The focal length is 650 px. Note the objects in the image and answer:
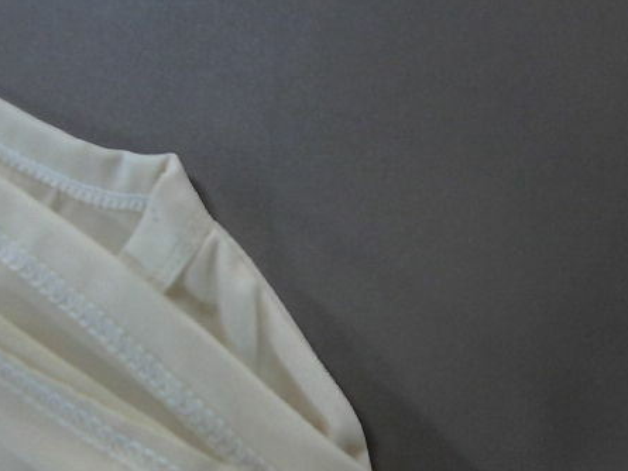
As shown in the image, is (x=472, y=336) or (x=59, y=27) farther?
(x=59, y=27)

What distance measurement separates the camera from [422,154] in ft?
0.590

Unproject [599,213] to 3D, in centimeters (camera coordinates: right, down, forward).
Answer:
(7.7, -0.6, 17.3)

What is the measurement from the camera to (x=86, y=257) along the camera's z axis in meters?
0.180

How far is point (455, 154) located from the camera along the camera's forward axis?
0.179 meters

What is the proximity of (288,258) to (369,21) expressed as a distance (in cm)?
7.2

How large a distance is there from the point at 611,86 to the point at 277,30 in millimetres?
95

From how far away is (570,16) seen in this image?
0.596 feet

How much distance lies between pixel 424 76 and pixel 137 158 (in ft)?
0.276

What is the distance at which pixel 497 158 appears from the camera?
178mm

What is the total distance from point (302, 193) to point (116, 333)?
0.063 metres

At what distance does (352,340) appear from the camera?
0.174m

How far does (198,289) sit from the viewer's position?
176mm

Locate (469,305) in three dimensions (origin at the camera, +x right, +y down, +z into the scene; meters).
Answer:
(0.041, 0.019, 0.172)

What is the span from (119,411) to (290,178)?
0.252 ft

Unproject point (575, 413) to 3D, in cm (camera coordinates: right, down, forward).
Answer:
(6.7, 4.6, 16.6)

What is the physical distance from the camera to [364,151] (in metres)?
0.181

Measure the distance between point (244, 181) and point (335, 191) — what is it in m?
0.026

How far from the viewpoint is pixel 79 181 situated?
18.7 cm
